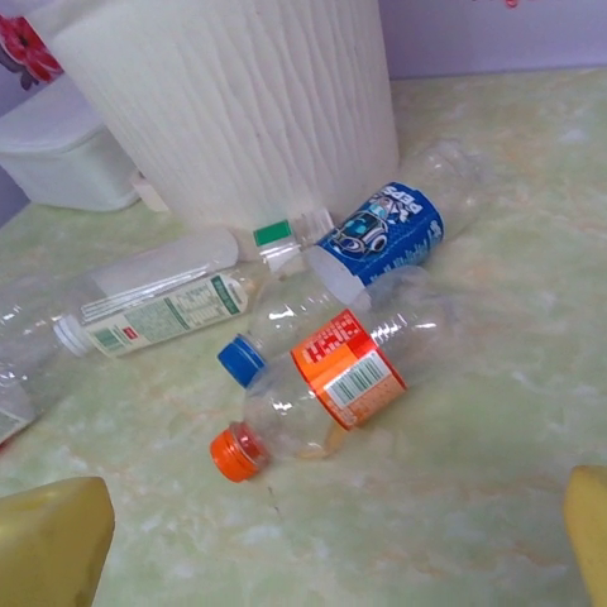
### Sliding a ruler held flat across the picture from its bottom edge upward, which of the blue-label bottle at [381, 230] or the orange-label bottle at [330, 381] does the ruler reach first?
The orange-label bottle

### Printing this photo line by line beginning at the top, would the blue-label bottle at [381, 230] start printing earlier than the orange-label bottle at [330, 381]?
Yes

